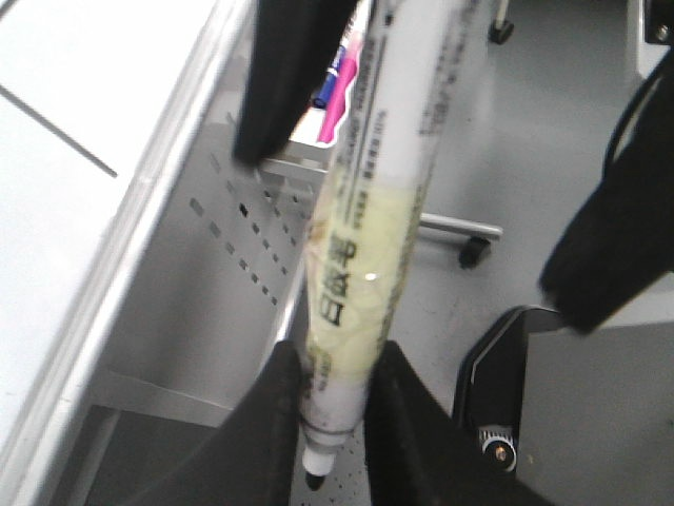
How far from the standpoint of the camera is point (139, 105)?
260 millimetres

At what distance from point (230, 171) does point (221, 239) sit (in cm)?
6.0

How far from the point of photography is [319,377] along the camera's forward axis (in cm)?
10.6

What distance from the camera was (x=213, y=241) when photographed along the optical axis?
43.9 centimetres

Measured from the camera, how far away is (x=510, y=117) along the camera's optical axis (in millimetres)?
1249

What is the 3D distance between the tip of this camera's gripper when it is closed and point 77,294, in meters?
0.162

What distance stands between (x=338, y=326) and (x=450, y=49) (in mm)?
54

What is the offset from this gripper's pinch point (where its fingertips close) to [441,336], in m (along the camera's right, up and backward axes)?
(0.209, -0.177, -0.925)

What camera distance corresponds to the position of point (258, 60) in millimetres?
80

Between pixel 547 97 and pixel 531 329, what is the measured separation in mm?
654

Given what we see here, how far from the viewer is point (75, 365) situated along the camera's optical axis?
0.224m

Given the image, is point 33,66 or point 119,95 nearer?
point 33,66

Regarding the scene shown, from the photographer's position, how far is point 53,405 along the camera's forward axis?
0.218 metres

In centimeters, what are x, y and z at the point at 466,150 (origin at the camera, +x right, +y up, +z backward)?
(30.1, 19.2, -122.2)

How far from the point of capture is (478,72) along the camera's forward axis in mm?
1314

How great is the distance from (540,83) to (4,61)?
4.169 ft

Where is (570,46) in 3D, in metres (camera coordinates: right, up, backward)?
(0.588, 0.468, -1.326)

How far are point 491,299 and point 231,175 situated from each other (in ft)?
2.484

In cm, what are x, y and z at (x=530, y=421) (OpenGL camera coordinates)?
(28.3, -27.8, -77.1)

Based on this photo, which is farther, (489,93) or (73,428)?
(489,93)

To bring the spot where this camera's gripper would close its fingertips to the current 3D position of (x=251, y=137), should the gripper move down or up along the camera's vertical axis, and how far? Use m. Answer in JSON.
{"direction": "up", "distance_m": 0.049}

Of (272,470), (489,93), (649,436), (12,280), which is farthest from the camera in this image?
(489,93)

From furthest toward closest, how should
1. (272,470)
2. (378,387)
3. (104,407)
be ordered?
(104,407) → (378,387) → (272,470)

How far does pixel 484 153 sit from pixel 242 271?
85.2 cm

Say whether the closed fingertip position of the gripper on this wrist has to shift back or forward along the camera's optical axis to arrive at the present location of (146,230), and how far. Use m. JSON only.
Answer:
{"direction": "forward", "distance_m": 0.132}

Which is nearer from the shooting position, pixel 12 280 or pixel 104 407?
pixel 12 280

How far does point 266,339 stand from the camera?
2.070ft
